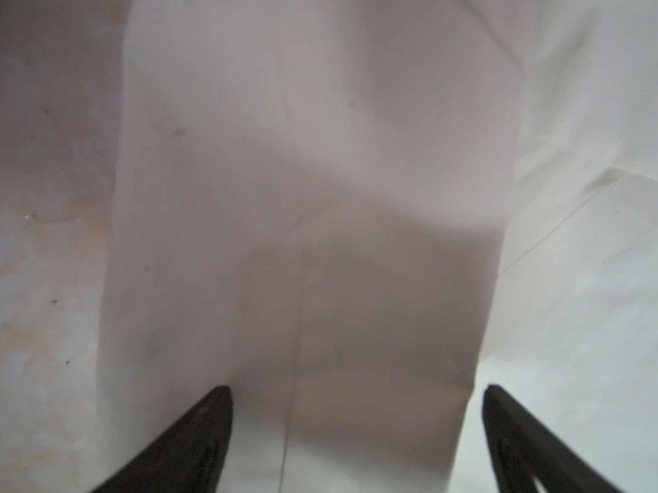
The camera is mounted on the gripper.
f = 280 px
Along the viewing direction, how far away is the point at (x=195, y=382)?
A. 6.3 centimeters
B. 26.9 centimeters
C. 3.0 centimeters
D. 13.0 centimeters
D. 13.0 centimeters
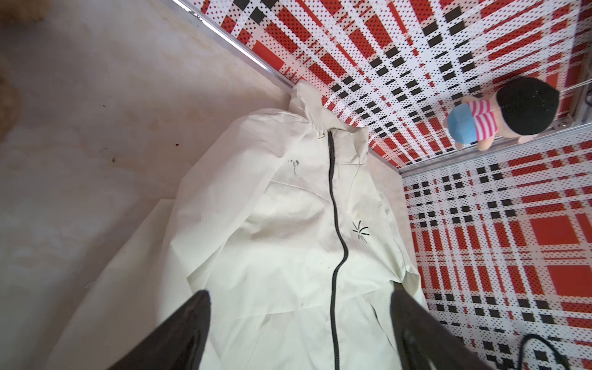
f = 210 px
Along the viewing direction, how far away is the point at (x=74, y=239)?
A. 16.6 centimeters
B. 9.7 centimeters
A. 16.6 centimeters
